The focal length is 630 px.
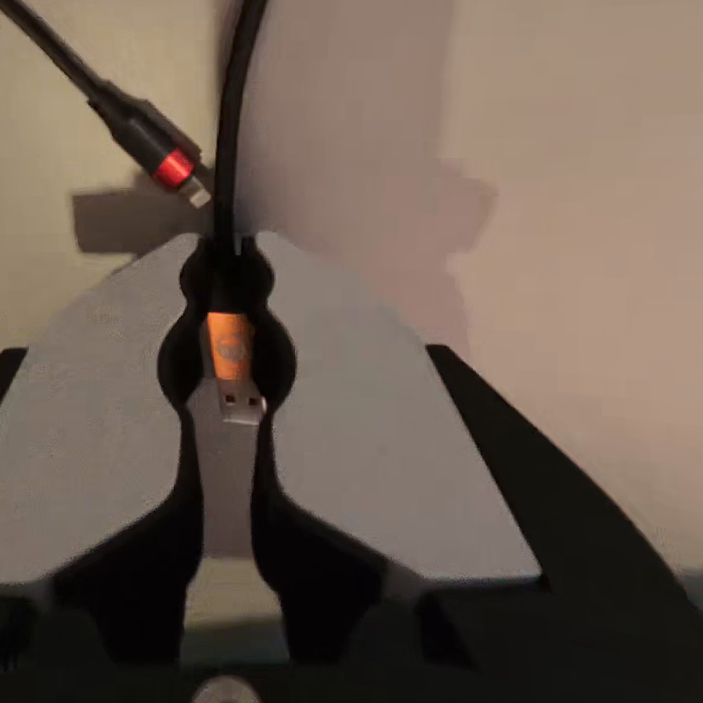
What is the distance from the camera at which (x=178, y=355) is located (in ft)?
0.316

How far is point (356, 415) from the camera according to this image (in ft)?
0.287

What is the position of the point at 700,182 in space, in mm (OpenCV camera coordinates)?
(79, -41, 161)

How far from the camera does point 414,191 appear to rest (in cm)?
14.8

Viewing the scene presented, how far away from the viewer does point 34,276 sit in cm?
13.9

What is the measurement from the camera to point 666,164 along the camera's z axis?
0.157 meters

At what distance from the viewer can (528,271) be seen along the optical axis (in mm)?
165

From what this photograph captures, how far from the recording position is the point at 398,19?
0.128 metres

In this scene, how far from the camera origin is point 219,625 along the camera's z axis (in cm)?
21.0

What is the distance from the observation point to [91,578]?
6.5cm
